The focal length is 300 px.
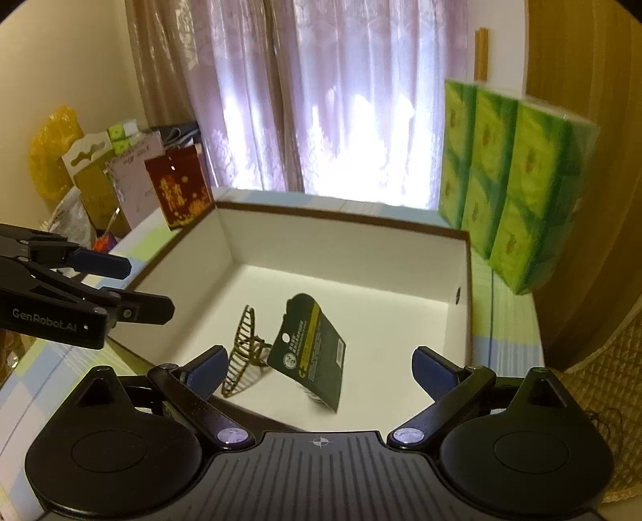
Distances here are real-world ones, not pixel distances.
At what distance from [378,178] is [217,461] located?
149.3 centimetres

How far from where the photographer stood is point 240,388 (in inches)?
12.44

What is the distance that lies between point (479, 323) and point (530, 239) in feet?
0.435

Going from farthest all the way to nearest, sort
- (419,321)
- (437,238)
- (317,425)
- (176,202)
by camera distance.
(176,202)
(419,321)
(437,238)
(317,425)

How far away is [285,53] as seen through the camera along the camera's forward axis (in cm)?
105.1

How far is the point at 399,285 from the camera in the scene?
1.264ft

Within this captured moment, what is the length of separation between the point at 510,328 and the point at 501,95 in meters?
0.306

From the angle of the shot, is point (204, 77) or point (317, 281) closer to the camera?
point (317, 281)

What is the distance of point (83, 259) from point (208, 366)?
162 mm

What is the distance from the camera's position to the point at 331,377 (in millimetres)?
293

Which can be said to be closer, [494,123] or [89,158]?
[494,123]

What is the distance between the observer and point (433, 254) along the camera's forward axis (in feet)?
1.091

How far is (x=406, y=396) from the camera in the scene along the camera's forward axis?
292 millimetres

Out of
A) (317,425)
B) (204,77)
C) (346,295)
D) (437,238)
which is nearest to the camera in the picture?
(317,425)

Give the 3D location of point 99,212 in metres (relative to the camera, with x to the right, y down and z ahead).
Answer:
(-0.975, -0.283, 1.031)

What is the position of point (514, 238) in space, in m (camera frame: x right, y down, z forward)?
(0.269, -0.053, 0.353)

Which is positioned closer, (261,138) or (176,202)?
(176,202)

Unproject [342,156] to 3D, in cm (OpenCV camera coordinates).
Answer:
(10.5, -59.6, 140.6)

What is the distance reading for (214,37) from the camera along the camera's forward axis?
106.3cm

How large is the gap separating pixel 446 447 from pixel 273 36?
4.872ft

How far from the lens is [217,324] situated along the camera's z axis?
0.389 m

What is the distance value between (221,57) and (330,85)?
0.579 m

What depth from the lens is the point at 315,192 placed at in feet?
4.990
